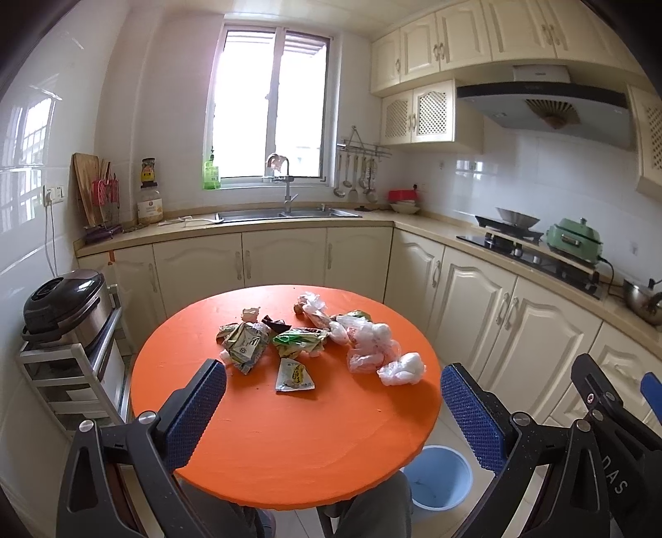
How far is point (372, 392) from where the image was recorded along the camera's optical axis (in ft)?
1.212

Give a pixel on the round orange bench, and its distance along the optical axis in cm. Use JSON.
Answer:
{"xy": [290, 446], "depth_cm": 27.0}

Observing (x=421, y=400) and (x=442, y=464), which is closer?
(x=421, y=400)

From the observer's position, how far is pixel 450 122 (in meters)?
1.143

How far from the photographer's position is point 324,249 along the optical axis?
1314 mm

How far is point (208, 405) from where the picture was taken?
90 mm

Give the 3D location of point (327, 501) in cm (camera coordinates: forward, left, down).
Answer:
(20.7, 0.4, 22.7)

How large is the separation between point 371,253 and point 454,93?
1136 mm

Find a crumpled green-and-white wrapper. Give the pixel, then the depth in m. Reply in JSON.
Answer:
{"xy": [243, 346], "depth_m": 0.395}

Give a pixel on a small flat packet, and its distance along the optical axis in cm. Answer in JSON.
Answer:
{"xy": [294, 375], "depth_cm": 37.9}

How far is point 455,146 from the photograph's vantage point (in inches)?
49.83

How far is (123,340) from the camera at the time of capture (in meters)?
0.785

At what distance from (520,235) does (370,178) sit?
1.234 m

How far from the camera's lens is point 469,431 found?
8.0 centimetres

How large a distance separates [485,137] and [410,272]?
1.049m

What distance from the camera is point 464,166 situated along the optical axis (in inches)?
56.06

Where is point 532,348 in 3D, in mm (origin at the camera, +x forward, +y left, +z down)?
(766, -791, 230)

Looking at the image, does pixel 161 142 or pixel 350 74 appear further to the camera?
pixel 350 74

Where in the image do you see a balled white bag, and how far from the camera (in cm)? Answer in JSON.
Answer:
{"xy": [403, 369], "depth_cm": 37.1}

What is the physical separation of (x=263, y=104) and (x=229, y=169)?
526 millimetres

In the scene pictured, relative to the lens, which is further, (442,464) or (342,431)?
(442,464)
